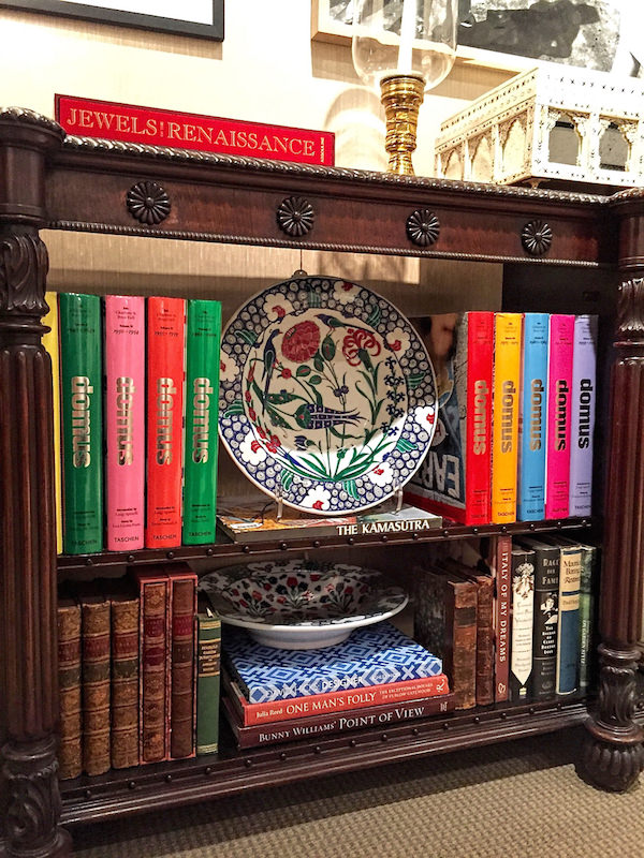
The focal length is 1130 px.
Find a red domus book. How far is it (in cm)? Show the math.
Pixel: (164, 419)
Endpoints: (162, 546), (166, 299)
Size in pixels = sqrt((166 - 162)^2 + (546 - 299)^2) = 247 px
Physical size ≈ 30.7 cm
Depth = focal length * physical size / size in pixels = 1130 * 30.7 / 247 = 140.4 cm
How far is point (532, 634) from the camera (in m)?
1.627
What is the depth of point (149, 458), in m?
1.401
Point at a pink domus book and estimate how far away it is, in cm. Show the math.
Pixel: (125, 419)
Endpoints: (125, 295), (125, 548)
Size in pixels = 548 - 295 = 253 px
Physical size ≈ 31.0 cm
Depth = focal length * physical size / size in pixels = 1130 * 31.0 / 253 = 138.5 cm
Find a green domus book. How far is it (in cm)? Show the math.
Pixel: (83, 422)
Endpoints: (81, 295), (85, 552)
Size in pixels = sqrt((85 - 81)^2 + (552 - 295)^2) = 257 px
Physical size ≈ 31.0 cm
Depth = focal length * physical size / size in pixels = 1130 * 31.0 / 257 = 136.3 cm
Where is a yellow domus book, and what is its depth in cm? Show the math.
Pixel: (56, 403)
Endpoints: (49, 292), (60, 551)
Size in pixels = sqrt((60 - 49)^2 + (551 - 292)^2) = 259 px
Physical size ≈ 30.9 cm
Depth = focal length * physical size / size in pixels = 1130 * 30.9 / 259 = 134.8 cm
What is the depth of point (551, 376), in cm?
159.0
